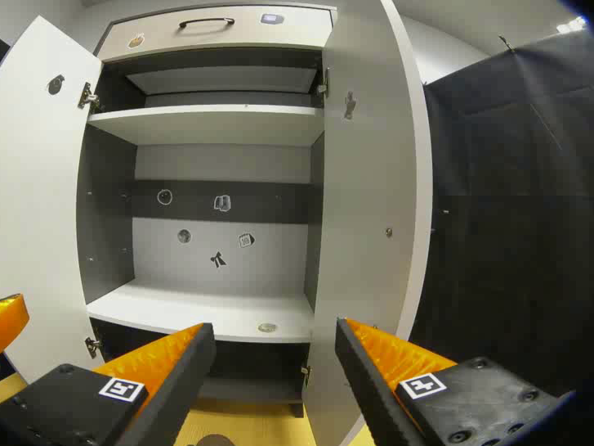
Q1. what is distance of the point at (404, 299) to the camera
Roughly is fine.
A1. 0.18 metres

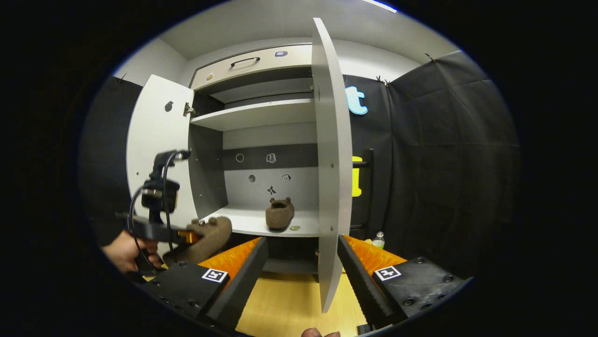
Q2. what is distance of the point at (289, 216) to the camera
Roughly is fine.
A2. 0.51 metres

